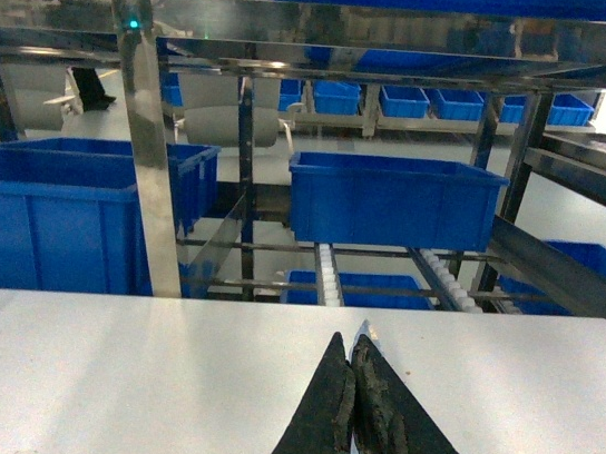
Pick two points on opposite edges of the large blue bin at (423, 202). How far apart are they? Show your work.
Real span ≈ 43.4 cm
Endpoints: (292, 195), (495, 207)
Apparent span = √((495 − 292)² + (207 − 195)²) = 203 px
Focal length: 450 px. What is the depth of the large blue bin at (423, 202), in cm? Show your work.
Distance = focal length × real span / apparent span = 450 × 43.4 / 203 = 96.2 cm
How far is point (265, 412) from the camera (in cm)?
42.3
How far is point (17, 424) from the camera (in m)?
0.398
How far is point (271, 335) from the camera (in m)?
0.516
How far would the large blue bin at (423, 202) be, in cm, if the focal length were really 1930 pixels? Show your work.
Distance = focal length × real span / apparent span = 1930 × 43.4 / 203 = 412.6 cm
